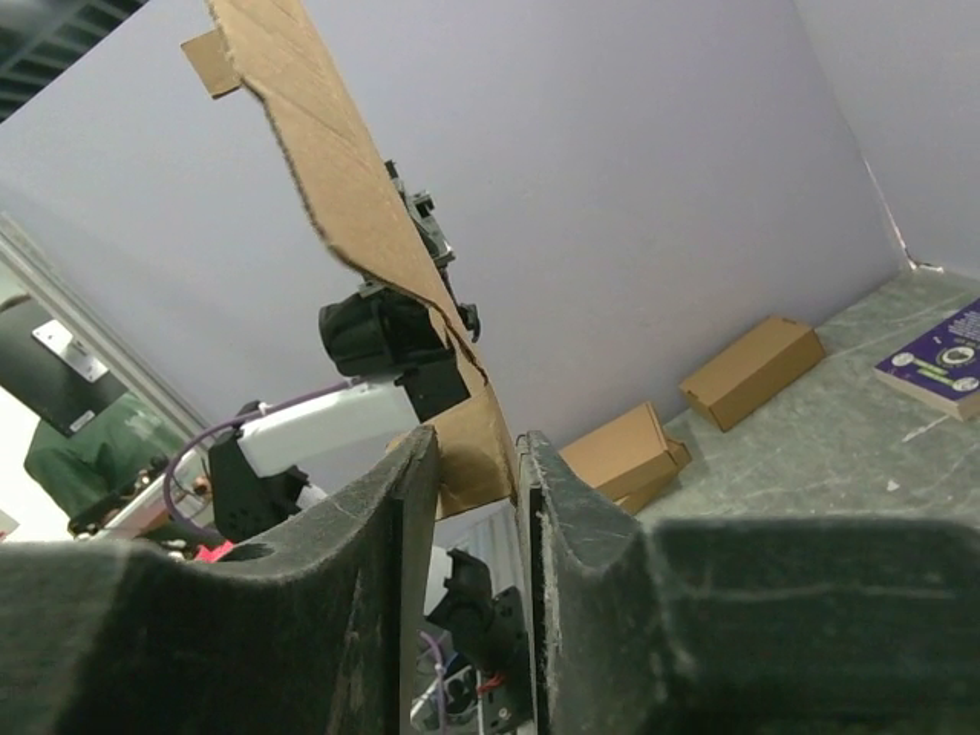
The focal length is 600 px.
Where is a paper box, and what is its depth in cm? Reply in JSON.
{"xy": [623, 458], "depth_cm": 83.3}
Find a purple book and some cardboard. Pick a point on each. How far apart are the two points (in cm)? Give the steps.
Purple book: pixel (937, 368), depth ≈ 68.5 cm
Cardboard: pixel (777, 352), depth ≈ 83.2 cm
Offset in the image plane ≈ 12.1 cm
Depth offset = 83.2 − 68.5 = 14.7 cm
Straight-line distance = √(offset in the image plane² + depth offset²) = √(12.1² + 14.7²) = 19.0 cm
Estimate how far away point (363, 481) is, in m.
0.109
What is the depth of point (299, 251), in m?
0.837
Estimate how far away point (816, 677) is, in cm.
2.9
